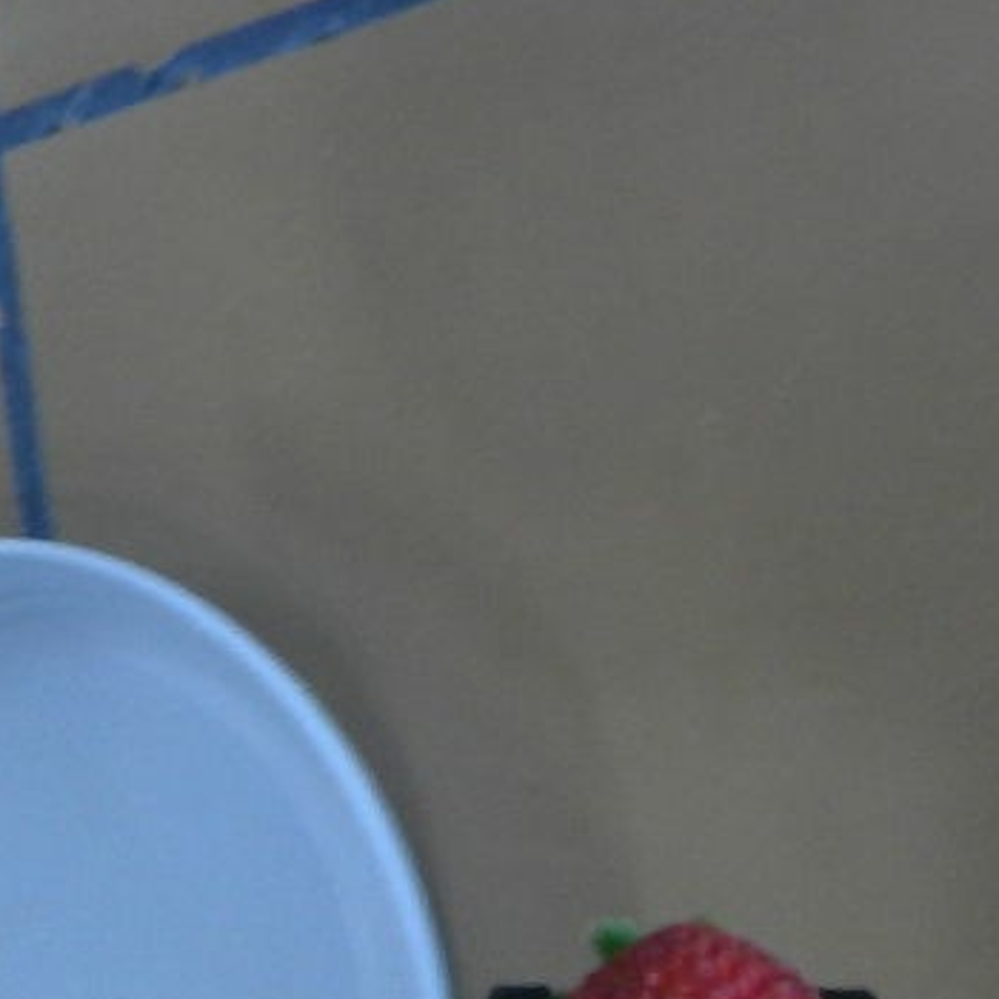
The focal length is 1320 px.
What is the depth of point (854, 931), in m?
0.24
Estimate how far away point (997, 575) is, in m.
0.23
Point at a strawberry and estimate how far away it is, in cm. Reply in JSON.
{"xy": [692, 983], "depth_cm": 13.3}
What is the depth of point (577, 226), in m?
0.27
